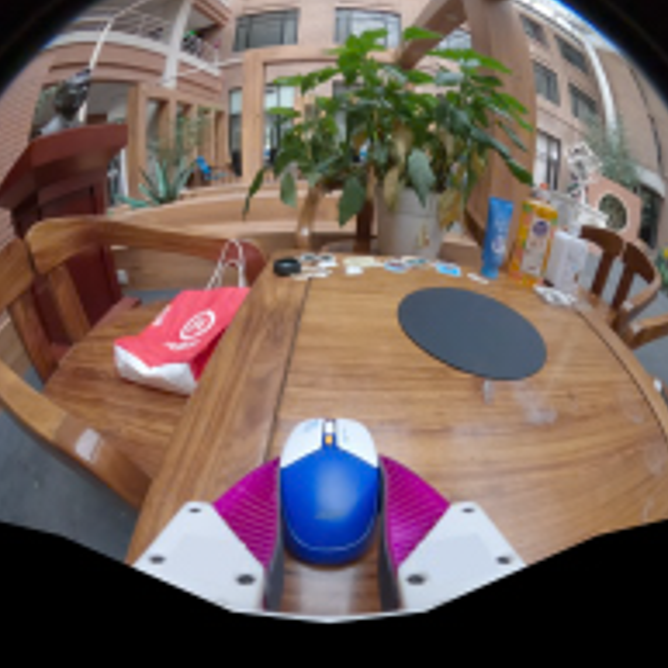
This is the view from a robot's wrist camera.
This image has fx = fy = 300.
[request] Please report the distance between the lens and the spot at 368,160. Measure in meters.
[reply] 0.778 m
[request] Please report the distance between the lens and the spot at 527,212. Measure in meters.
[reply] 0.458 m
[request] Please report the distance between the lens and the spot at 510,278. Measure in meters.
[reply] 0.540 m
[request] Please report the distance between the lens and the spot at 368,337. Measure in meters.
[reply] 0.337 m
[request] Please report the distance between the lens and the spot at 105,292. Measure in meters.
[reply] 1.222 m
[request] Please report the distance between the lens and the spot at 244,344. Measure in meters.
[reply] 0.315 m
